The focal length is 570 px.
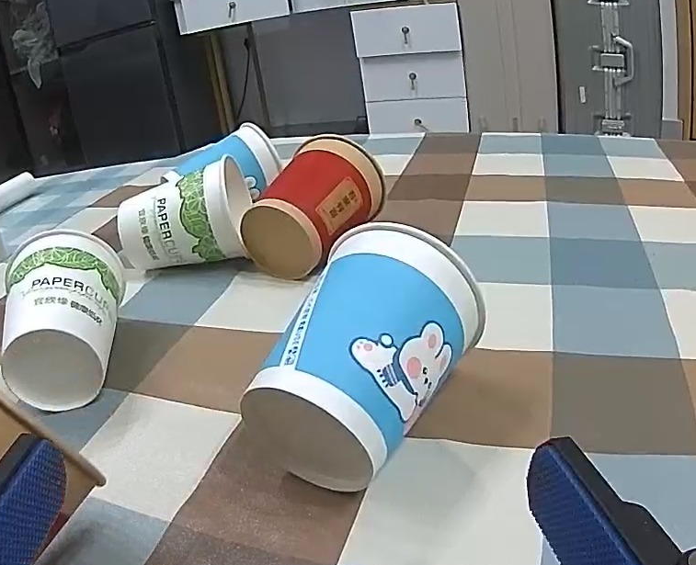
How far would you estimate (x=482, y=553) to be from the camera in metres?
0.165

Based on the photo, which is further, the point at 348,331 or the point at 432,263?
the point at 432,263

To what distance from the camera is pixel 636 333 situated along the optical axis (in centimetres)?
25.7

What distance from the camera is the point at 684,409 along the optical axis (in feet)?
0.672

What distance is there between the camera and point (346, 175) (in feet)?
1.166

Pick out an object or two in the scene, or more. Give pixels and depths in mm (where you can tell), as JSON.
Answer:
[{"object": "checked tablecloth", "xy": [593, 352], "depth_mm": 249}, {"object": "green leaf band", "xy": [62, 259]}, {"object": "rabbit cartoon", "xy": [368, 356], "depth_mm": 182}]

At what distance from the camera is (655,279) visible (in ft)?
0.976

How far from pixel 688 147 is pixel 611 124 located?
1.277 meters

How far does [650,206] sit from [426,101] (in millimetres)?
1509

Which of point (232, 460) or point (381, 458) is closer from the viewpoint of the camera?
point (381, 458)

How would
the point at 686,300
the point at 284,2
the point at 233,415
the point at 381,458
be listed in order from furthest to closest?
the point at 284,2 > the point at 686,300 > the point at 233,415 > the point at 381,458

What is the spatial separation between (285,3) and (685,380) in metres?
1.817

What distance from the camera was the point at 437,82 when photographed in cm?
175.5

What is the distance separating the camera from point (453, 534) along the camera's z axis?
0.571ft

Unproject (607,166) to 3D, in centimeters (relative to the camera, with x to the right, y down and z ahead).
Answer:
(23.9, -10.5, 47.1)

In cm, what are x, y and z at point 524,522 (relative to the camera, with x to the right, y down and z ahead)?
(6.2, 8.1, 17.4)

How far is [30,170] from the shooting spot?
2.467 meters

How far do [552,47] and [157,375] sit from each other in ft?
5.601
